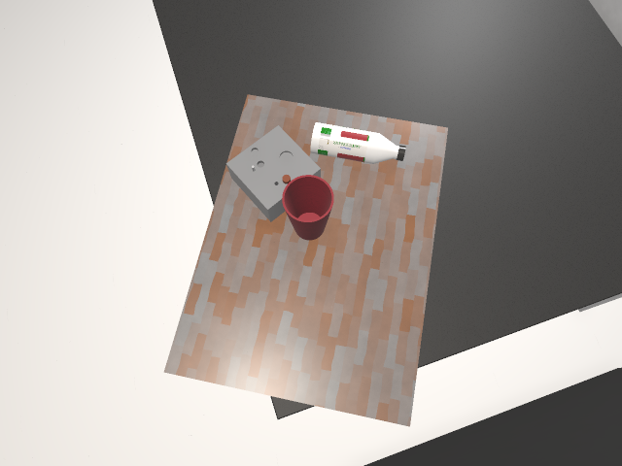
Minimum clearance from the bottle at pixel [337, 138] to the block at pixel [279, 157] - 0.021 metres
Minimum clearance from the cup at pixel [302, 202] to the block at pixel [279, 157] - 0.018 metres
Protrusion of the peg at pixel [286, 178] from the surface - 0.009 metres
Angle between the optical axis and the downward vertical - 20°
